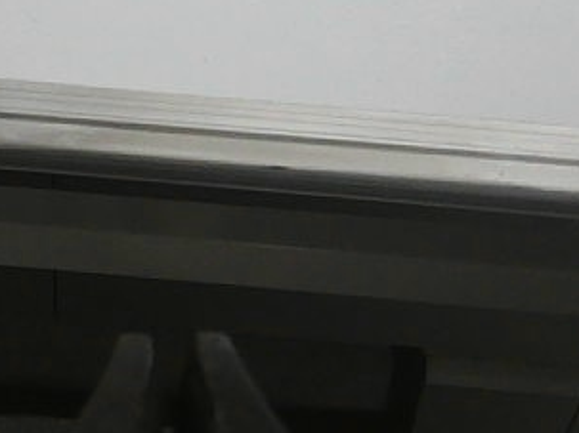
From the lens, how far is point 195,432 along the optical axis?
9.5 cm

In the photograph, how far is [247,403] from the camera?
0.096m

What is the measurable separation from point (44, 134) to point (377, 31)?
9.1cm

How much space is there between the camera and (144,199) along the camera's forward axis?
243 millimetres

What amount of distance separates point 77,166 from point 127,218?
0.070 ft

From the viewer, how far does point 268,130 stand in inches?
9.55

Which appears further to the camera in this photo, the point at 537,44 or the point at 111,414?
the point at 537,44

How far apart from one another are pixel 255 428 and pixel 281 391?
0.878ft

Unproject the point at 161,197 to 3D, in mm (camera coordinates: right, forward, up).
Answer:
(-33, 243, 5)

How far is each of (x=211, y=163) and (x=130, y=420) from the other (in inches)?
5.93

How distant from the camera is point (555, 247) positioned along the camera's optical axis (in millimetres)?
258

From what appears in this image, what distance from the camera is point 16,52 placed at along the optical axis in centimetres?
24.0

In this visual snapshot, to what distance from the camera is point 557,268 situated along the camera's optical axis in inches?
10.41

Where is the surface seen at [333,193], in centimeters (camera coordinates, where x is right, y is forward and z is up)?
(1.1, 24.3, 0.6)

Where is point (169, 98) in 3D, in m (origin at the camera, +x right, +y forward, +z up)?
(-0.031, 0.242, 0.031)

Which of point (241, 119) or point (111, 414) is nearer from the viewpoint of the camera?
point (111, 414)

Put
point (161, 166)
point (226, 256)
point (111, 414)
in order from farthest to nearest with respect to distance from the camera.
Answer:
point (226, 256) > point (161, 166) > point (111, 414)

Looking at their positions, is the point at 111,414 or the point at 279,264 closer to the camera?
the point at 111,414

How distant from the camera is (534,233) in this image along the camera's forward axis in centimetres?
25.4

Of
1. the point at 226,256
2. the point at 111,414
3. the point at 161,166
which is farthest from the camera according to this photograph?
the point at 226,256

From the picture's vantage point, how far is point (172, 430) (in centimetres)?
10.4

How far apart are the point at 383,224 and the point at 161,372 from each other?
0.504 ft
